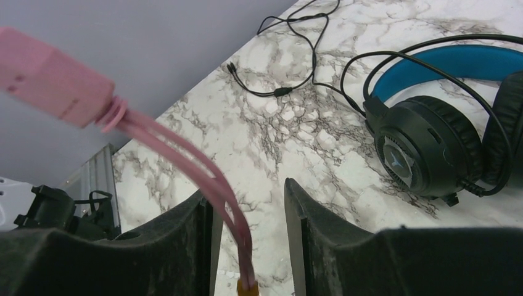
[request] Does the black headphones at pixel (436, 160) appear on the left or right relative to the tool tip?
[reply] right
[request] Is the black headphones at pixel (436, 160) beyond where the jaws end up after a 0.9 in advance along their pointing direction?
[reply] yes
